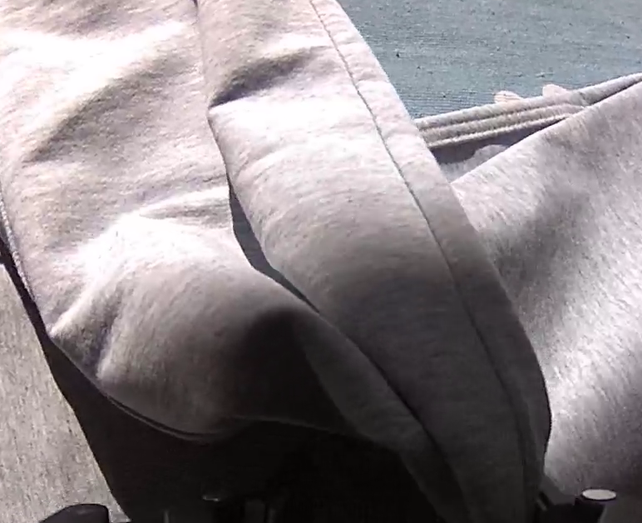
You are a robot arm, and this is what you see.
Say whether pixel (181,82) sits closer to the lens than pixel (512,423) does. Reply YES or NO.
NO

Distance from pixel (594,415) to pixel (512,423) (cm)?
7.7cm

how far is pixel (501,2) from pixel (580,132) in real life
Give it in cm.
8.8cm

